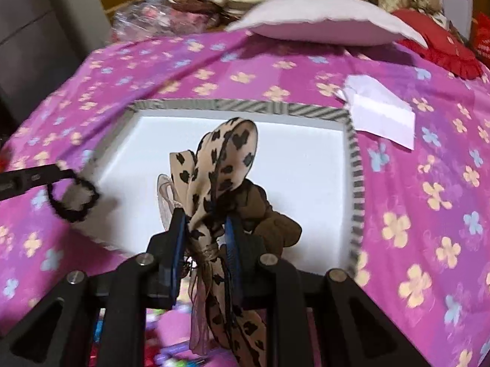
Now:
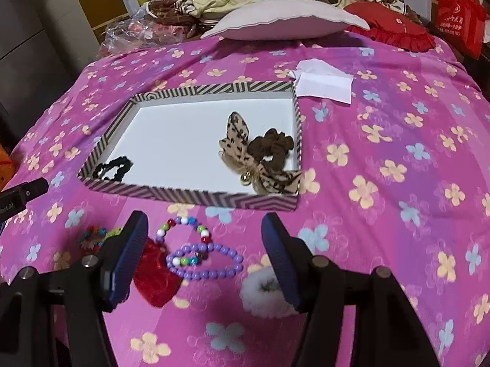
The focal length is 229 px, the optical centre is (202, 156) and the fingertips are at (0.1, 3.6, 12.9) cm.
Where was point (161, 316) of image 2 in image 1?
out of view
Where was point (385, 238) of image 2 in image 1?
[421, 340]
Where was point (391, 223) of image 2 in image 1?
[432, 324]
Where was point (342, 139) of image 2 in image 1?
[403, 205]
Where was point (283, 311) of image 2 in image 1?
out of view
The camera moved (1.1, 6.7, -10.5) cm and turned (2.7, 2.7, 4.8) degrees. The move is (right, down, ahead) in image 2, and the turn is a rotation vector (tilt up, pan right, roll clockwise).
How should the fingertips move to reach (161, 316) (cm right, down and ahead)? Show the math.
Same point in image 1: out of view, so can't triangulate
Depth by eye ≈ 19.8 cm
Right of the camera ≈ -4.3 cm
Down from the camera ≈ 17.1 cm
Offset = (right, down, depth) - fingertips = (-4.3, 17.1, 19.8) - (0.1, 3.6, 12.9) = (-4.4, 13.5, 6.9) cm
Between the fingers? no
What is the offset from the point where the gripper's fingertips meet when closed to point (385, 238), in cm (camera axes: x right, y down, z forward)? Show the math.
Same point in image 1: (421, 340)
Lens distortion: too large to triangulate
Depth by eye ≈ 17.7 cm
Right of the camera ≈ 19.9 cm
Down from the camera ≈ 8.9 cm
Offset = (right, down, depth) - fingertips = (19.9, 8.9, 17.7) - (0.1, 3.6, 12.9) = (19.8, 5.3, 4.8) cm
Between the fingers? no
